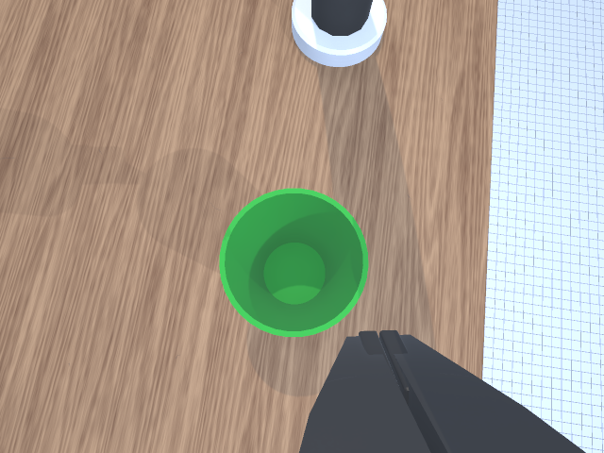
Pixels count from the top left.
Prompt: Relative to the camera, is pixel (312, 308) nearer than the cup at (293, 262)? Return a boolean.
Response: True

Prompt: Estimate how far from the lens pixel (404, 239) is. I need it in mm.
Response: 307 mm

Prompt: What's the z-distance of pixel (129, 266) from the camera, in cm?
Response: 29.8 cm

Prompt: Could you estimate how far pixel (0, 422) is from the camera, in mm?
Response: 273 mm

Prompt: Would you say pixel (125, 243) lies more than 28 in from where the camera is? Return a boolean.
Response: False

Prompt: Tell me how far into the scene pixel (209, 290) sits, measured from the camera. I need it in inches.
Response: 11.6 in

